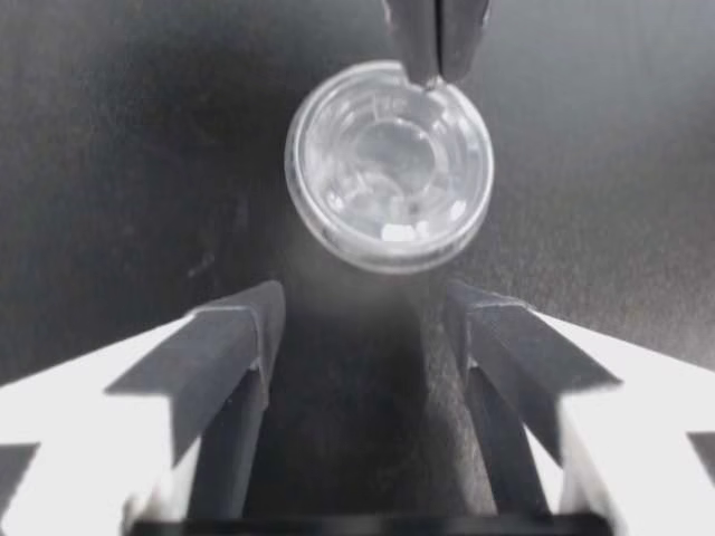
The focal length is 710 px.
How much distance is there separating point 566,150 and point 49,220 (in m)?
0.131

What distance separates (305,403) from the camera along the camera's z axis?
0.162 meters

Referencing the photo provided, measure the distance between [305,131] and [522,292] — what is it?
6.7 centimetres

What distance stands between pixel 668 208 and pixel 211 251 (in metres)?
0.119

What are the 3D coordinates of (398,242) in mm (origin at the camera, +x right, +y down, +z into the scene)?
(4, -5, 170)

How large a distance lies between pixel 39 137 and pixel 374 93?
0.265ft

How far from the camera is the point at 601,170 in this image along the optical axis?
19.0 centimetres

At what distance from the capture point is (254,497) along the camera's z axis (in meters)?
0.155

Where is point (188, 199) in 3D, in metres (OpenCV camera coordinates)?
(-0.046, -0.015, 0.170)

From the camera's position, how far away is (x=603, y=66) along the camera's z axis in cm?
20.4

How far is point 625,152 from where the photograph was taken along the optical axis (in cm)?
19.2

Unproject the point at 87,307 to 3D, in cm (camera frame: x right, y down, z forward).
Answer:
(-6.5, 1.0, 15.9)

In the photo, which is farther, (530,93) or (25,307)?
(530,93)

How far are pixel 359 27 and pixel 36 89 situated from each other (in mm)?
83

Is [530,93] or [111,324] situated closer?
[111,324]

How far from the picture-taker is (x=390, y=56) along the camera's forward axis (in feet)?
0.626

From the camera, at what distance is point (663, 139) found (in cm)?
19.5

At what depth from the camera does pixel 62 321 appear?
6.21 inches

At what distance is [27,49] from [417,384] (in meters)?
0.124

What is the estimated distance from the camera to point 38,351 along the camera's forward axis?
0.509ft
